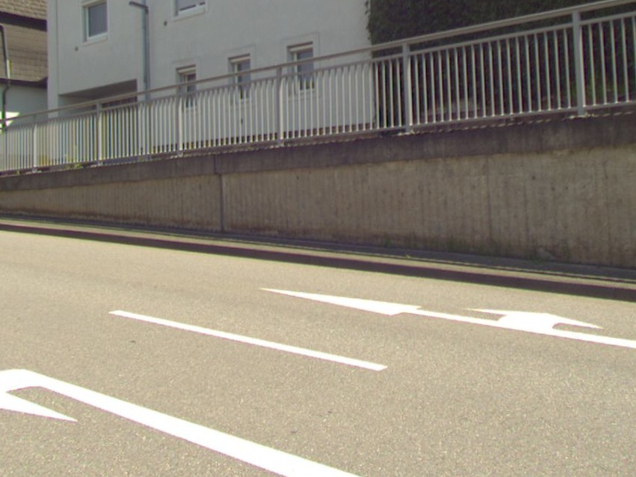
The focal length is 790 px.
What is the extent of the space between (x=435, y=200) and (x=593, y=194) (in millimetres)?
2111

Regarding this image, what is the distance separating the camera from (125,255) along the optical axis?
40.1 ft

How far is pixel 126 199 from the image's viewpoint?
48.9 feet

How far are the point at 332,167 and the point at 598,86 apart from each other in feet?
23.2

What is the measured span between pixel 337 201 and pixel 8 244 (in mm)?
6055

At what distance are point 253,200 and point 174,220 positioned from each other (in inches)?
77.7

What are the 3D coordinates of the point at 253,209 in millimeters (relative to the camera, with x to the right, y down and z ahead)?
(-1035, -461, 12759)

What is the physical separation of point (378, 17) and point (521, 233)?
9888mm

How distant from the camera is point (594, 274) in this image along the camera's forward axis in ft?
29.3

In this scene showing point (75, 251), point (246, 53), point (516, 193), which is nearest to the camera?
point (516, 193)

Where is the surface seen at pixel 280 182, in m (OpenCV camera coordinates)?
(-0.59, -0.85, 12.38)

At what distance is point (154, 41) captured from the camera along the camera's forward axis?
23.7 m

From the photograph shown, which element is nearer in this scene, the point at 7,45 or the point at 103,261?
the point at 103,261

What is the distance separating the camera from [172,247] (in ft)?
40.7

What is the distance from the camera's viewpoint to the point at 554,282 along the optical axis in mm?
8447

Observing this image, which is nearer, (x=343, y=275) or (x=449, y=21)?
(x=343, y=275)

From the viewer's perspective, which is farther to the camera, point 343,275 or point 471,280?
point 343,275

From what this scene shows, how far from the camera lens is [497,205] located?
32.8 ft

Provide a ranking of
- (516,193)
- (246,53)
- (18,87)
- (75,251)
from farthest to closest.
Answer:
(18,87)
(246,53)
(75,251)
(516,193)

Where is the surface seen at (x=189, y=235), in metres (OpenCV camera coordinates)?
(-2.24, -0.07, 13.78)

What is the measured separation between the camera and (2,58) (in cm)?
2947

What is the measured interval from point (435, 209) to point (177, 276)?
137 inches

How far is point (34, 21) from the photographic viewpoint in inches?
1212
